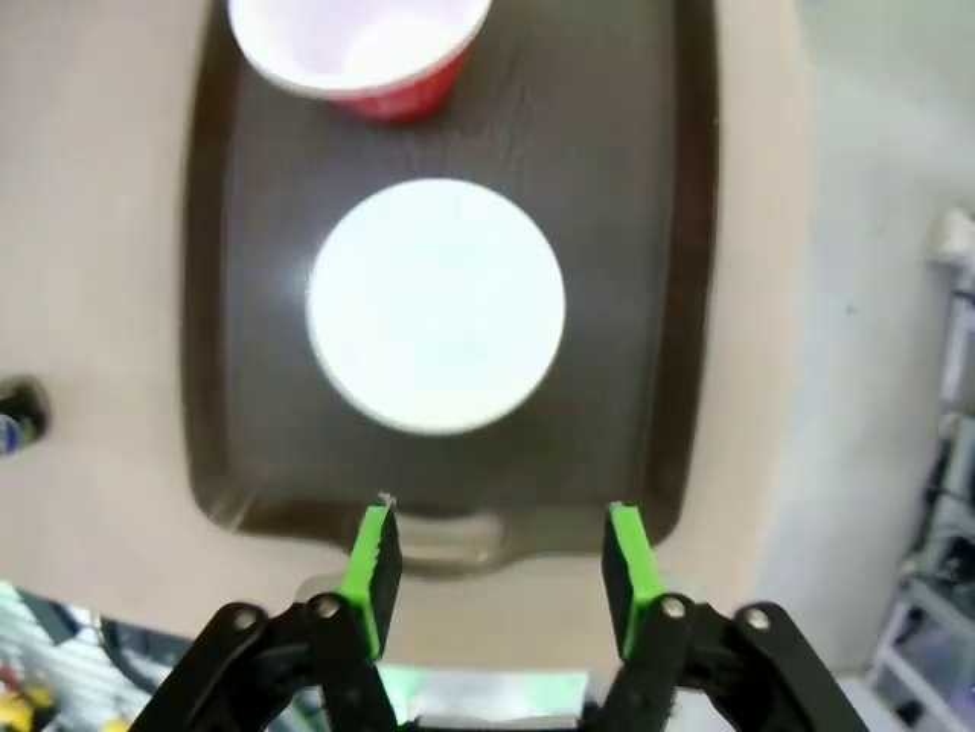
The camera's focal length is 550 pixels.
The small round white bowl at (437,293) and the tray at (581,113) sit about 14 centimetres from each other.
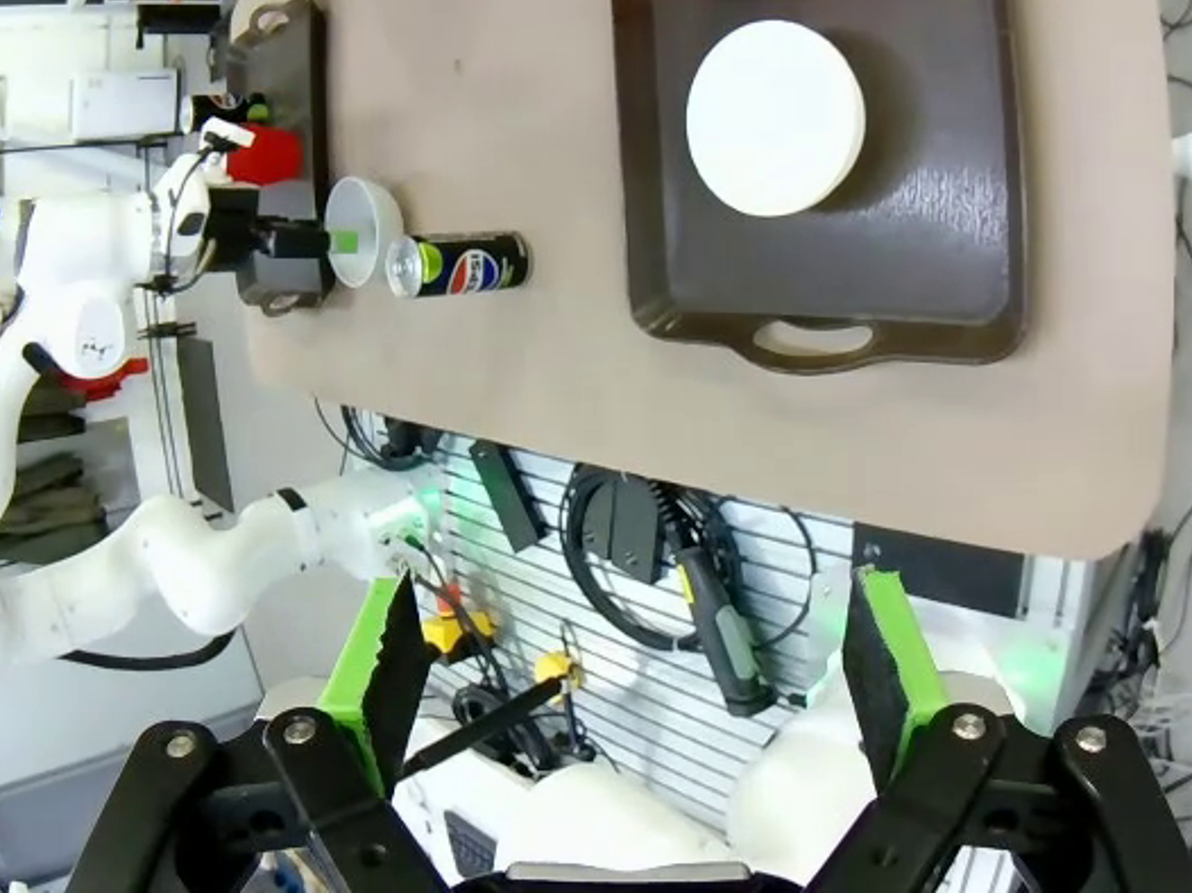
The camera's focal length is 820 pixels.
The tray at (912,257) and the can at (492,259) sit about 34 centimetres from each other.
